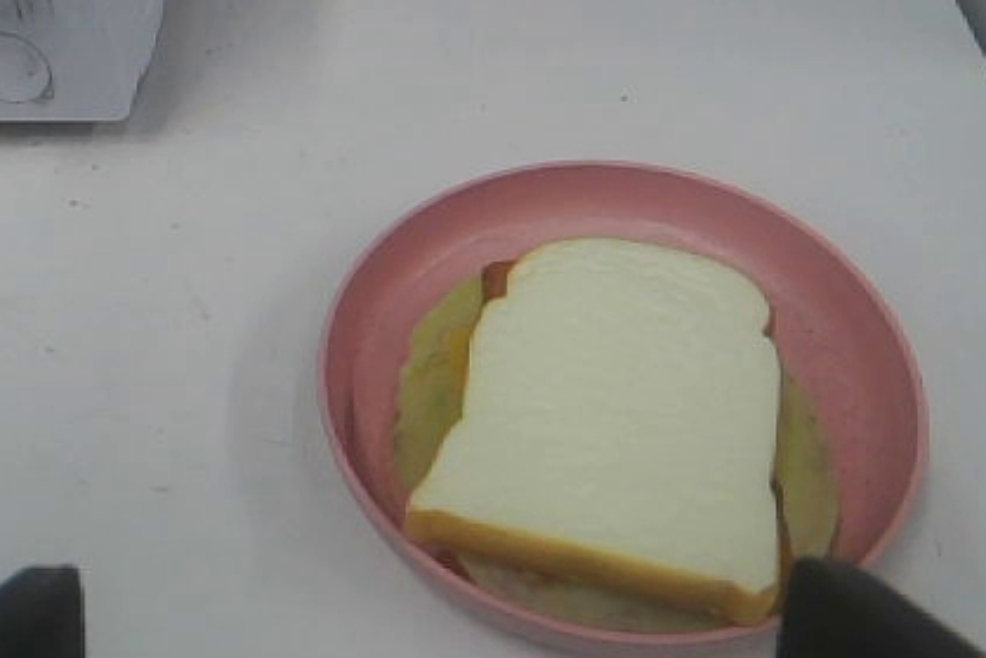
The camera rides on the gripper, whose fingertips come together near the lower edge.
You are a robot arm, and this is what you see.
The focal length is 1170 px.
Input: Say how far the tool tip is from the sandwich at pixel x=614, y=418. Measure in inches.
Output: about 10 inches
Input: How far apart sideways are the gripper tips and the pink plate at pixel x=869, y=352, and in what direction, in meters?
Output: right 0.17 meters
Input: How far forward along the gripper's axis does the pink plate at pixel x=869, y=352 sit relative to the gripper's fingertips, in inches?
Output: about 12 inches
